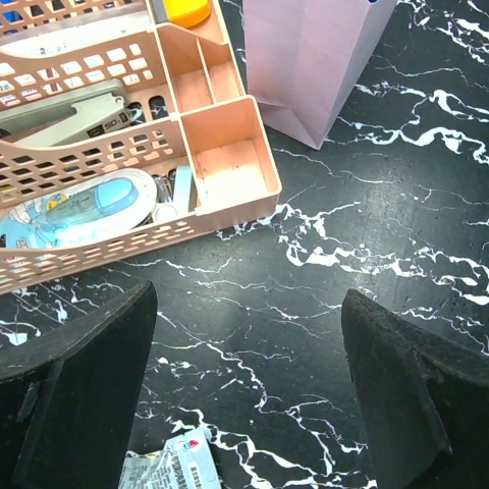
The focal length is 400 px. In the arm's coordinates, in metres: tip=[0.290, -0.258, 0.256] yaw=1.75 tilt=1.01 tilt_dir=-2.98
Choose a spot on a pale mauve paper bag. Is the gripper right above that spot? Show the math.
Pale mauve paper bag: at (310, 48)
Going straight down, the gripper lands at: (246, 300)
Gap right in the picture ≈ 0.042 m
Gap up in the picture ≈ 0.165 m
Picture right, in the arm's axes = (cos(yaw), sin(yaw)) = (cos(1.75), sin(1.75)) = (-0.178, 0.984)
Picture up, in the arm's axes = (-sin(yaw), cos(yaw)) = (-0.984, -0.178)
Move = gap right × picture right + gap up × picture up = 0.042 × (-0.178, 0.984) + 0.165 × (-0.984, -0.178) = (-0.170, 0.012) m
New position = tip + move = (0.290, -0.258) + (-0.170, 0.012) = (0.120, -0.246) m
Distance to move = √((-0.170)² + 0.012²) = 0.170 m
Lined up (within 0.02 m)? 0.170 ≥ 0.02, so no
